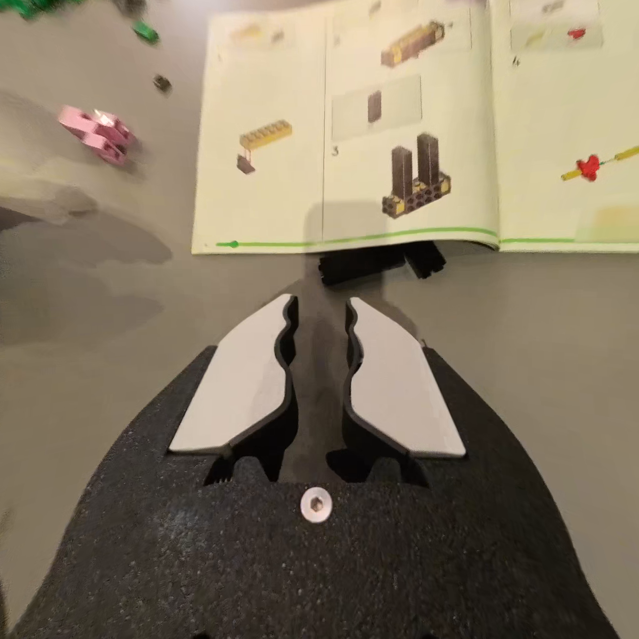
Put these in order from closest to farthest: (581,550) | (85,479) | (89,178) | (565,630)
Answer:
(565,630)
(581,550)
(85,479)
(89,178)

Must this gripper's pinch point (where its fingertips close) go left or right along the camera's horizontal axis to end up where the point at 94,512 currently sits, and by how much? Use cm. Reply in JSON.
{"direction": "left", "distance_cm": 4.3}

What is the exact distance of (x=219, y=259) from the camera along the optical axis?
0.567ft

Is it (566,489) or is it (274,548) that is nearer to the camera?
(274,548)

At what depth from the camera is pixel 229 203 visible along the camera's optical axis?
0.576 ft

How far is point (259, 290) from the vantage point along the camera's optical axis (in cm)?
16.9

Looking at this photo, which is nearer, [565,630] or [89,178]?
[565,630]

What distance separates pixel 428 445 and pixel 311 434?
105 millimetres

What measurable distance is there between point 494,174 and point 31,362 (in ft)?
1.021

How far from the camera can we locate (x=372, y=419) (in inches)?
2.73

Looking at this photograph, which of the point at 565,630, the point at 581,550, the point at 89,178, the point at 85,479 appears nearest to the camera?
the point at 565,630

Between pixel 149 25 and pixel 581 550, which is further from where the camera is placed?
pixel 149 25

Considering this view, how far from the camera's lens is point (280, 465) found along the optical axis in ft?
0.510

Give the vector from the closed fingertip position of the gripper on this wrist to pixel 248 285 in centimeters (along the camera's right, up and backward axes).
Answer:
(-4.5, 1.2, -2.6)

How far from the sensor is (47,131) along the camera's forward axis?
192mm

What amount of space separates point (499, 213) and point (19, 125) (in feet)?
1.099

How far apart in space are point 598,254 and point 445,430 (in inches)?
6.77

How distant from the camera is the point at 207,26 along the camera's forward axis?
19.3 cm

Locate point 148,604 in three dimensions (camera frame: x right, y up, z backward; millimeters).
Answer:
(-25, -41, -39)

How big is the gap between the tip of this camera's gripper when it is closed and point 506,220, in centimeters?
12.2

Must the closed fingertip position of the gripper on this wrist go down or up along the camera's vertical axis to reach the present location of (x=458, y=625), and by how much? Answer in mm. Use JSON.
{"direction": "down", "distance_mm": 52}

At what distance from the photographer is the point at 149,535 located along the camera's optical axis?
4.5 cm

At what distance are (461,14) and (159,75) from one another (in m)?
0.198

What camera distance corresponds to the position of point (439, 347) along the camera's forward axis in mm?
157

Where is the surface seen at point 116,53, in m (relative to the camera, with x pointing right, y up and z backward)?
(-0.148, 0.195, -0.196)

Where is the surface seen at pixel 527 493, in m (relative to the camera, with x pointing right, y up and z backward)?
(0.043, -0.036, -0.055)

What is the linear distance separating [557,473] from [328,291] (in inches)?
6.32
